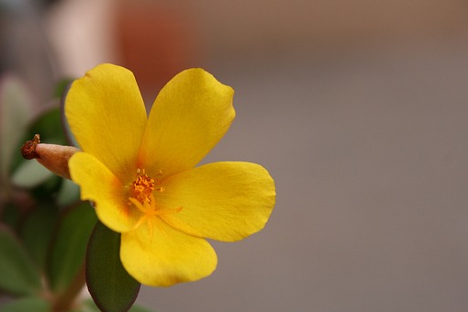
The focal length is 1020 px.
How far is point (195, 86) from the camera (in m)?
0.123
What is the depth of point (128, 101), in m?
0.122
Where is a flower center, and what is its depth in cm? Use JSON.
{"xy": [144, 187], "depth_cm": 12.8}
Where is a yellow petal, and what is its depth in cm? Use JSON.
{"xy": [107, 117], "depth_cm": 12.1}
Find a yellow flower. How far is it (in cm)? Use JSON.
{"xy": [163, 171], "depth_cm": 13.0}
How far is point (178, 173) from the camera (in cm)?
13.1
